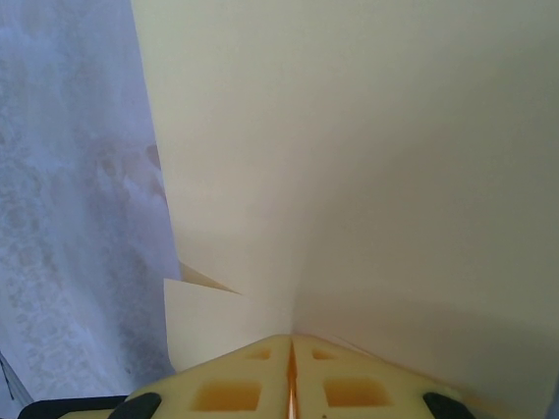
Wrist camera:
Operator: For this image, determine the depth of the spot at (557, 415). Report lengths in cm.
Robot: 5.4 centimetres
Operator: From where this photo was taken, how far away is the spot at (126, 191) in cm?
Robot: 13.5 centimetres
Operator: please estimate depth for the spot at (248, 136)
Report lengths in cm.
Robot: 8.5 centimetres
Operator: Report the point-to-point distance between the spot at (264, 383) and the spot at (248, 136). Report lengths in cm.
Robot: 4.9 centimetres
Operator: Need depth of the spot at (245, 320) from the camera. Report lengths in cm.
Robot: 10.3 centimetres
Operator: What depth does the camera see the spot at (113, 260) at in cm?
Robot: 15.9 centimetres
